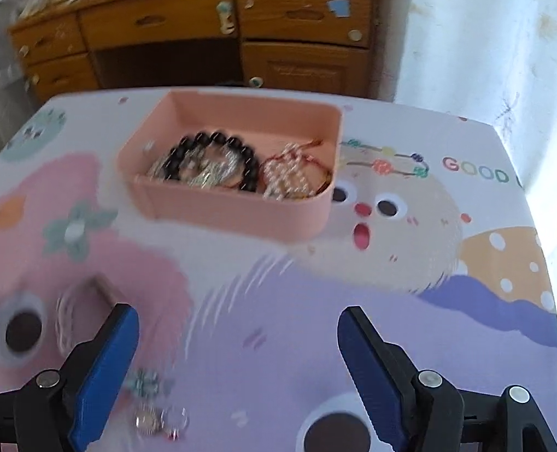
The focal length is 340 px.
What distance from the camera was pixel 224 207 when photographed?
9.41 inches

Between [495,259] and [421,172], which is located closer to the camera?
[495,259]

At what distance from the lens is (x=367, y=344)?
0.091 meters

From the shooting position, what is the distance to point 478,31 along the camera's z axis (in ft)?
1.170

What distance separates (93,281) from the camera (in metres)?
0.227

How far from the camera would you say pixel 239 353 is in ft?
0.673

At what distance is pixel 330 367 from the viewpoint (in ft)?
0.653

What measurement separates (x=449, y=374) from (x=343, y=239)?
0.131 m

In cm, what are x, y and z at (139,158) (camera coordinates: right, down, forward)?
(-12.4, -6.2, 28.0)

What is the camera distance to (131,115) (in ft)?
1.244

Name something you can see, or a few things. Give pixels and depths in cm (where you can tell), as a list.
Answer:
- pink tray (164, 202): 25.1 cm
- wooden desk (224, 17): 73.4 cm
- black bead bracelet (218, 141)
- pink watch-like band (84, 298)

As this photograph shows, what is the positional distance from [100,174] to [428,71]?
1.576 feet

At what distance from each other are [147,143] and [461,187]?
12.02 inches

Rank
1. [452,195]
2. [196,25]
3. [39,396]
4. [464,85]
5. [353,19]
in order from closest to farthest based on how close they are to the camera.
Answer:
[39,396], [452,195], [464,85], [353,19], [196,25]

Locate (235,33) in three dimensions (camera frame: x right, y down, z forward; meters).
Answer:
(-0.099, -0.507, 0.775)

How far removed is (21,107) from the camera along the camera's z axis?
99.5cm

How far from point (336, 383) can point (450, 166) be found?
245 mm

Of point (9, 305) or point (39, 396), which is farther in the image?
point (9, 305)
